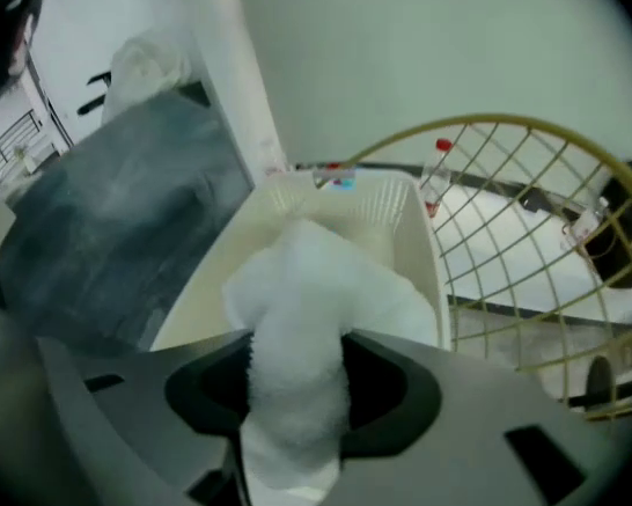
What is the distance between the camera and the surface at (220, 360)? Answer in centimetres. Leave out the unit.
5.7
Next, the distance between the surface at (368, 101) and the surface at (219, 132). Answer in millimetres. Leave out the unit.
364
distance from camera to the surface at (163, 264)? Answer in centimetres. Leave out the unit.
26.1
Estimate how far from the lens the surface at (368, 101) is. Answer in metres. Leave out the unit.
0.334
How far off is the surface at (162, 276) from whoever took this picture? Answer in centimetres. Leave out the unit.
26.1
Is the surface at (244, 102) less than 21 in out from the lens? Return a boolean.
True
